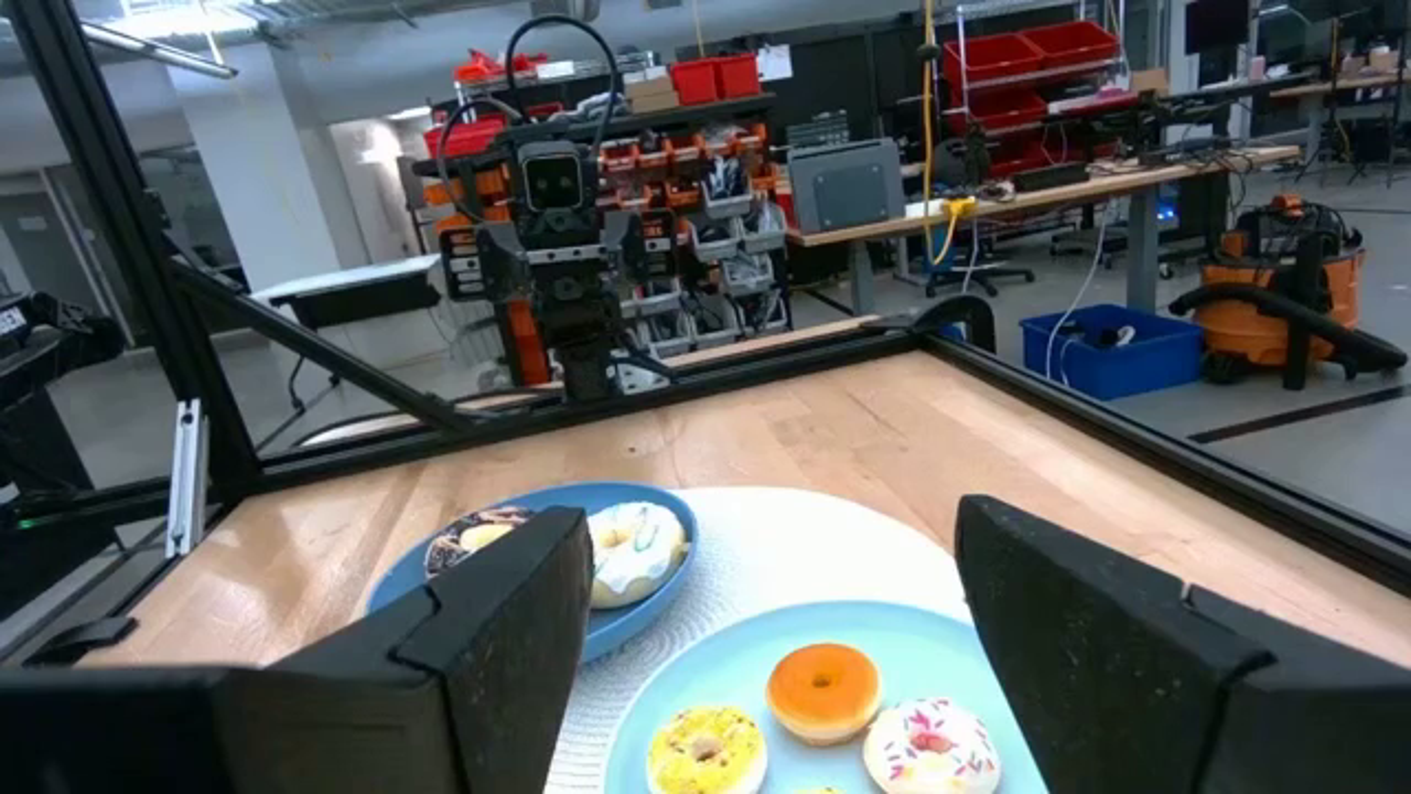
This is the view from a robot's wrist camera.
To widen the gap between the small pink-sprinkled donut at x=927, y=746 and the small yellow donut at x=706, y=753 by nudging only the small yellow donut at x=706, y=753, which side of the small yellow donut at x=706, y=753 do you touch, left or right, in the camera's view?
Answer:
Right.
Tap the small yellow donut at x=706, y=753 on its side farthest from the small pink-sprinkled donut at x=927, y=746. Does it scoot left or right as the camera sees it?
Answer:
Right.
